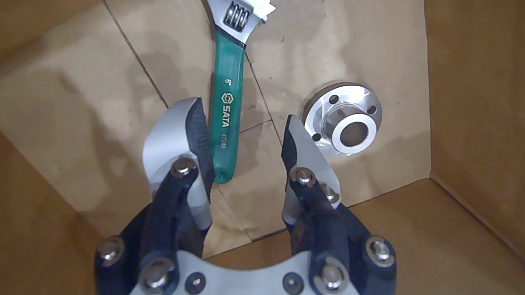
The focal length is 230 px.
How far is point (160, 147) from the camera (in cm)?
10.0
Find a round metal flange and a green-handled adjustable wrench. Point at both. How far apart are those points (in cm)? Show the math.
Round metal flange: at (342, 118), depth ≈ 14.6 cm
Green-handled adjustable wrench: at (237, 8), depth ≈ 12.6 cm
Difference across the image ≈ 9.0 cm
Depth difference = 14.6 - 12.6 = 2.0 cm
Distance = sqrt(difference across the image^2 + depth difference^2) = sqrt(9.0^2 + 2.0^2) = 9.2 cm
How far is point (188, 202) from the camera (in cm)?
8.6
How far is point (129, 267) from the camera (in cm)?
6.7
